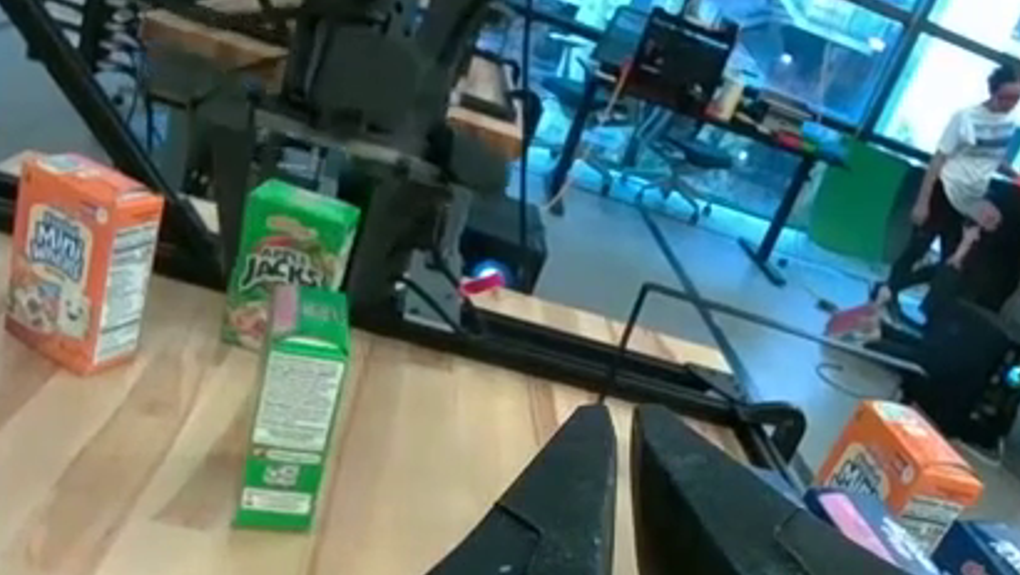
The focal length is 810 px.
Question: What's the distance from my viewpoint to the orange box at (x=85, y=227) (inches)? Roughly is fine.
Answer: 19 in

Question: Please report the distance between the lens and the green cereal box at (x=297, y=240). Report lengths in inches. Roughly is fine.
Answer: 23 in

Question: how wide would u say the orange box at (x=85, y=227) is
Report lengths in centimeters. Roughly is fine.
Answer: 8 cm

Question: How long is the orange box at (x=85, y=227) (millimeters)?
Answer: 132 mm

